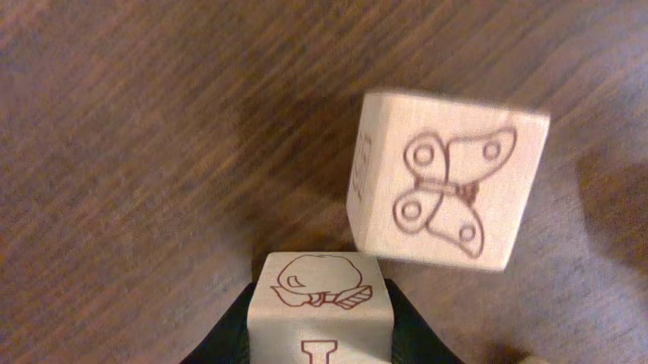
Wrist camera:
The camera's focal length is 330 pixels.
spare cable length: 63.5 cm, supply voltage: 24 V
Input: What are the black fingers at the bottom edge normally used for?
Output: They're used for gripping and holding objects.
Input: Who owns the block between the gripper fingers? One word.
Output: Unknown
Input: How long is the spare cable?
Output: The spare cable is 63.5 cm long.
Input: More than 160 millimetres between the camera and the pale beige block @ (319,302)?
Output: No
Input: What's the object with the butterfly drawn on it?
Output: It's a small pale wooden block.
